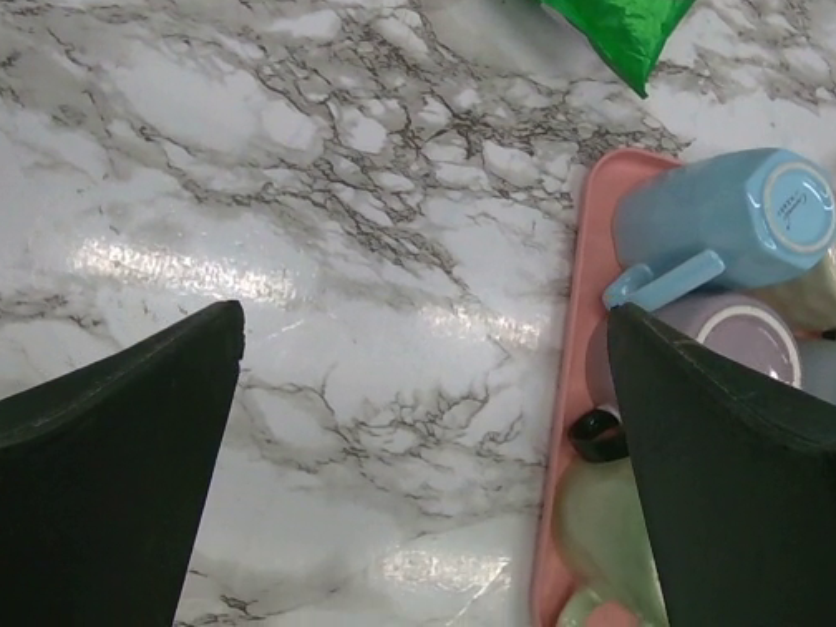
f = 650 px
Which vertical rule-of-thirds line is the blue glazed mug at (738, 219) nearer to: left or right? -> right
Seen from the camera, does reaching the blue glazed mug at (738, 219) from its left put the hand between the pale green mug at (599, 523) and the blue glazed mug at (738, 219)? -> yes
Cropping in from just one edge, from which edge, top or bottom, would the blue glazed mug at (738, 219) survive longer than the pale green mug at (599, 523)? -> bottom
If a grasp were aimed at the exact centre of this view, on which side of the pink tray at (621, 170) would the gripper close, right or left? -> left
